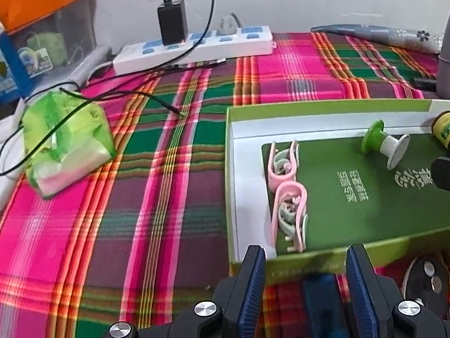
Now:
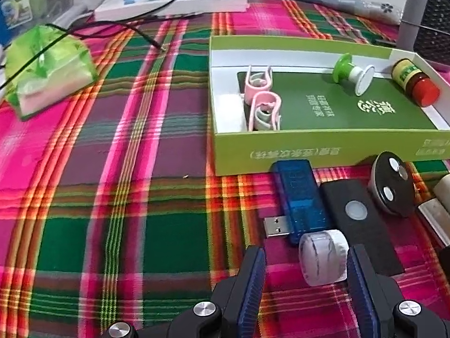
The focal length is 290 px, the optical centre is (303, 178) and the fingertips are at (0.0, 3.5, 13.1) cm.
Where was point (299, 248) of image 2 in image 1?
out of view
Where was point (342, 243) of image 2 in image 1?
out of view
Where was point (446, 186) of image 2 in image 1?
out of view
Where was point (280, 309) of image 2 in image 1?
out of view
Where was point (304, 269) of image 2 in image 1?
out of view
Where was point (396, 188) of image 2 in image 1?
[428, 298]
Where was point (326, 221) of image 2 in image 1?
out of view
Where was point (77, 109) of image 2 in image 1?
[97, 192]
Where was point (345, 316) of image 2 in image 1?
out of view
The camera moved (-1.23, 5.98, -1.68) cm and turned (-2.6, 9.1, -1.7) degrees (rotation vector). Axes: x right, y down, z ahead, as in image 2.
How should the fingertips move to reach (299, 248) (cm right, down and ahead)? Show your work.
Same point in image 1: out of view, so can't triangulate
Depth: about 14.2 cm
Right of the camera = (x - centre x) * depth / focal length = (299 - 303) * 14.2 / 290 = -0.2 cm
Down from the camera = (y - centre y) * depth / focal length = (248 - 178) * 14.2 / 290 = 3.4 cm
Offset = (right, down, depth) - fingertips = (-0.2, 3.4, 14.2) - (0.0, 3.5, 13.1) = (-0.2, -0.1, 1.1) cm
Between the fingers? maybe
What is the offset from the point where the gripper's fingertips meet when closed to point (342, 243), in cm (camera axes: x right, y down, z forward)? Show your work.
Same point in image 1: out of view, so can't triangulate
Depth: about 13.6 cm
Right of the camera = (x - centre x) * depth / focal length = (342 - 303) * 13.6 / 290 = 1.8 cm
Down from the camera = (y - centre y) * depth / focal length = (243 - 178) * 13.6 / 290 = 3.0 cm
Offset = (right, down, depth) - fingertips = (1.8, 3.0, 13.6) - (0.0, 3.5, 13.1) = (1.8, -0.5, 0.5) cm
Between the fingers? maybe
